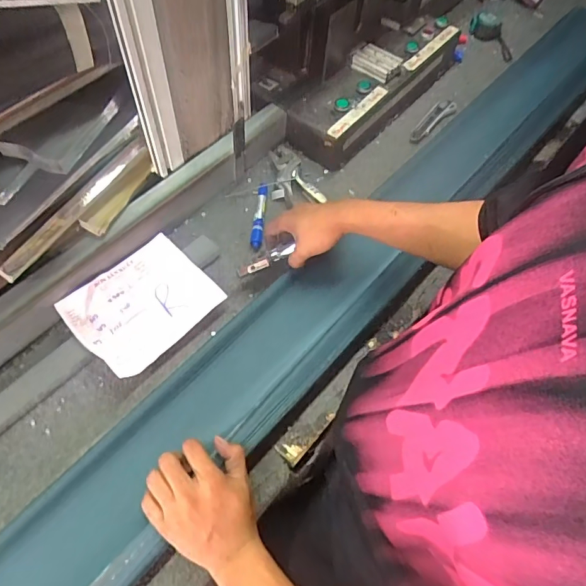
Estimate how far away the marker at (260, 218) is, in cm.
79.1
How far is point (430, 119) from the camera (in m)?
0.930
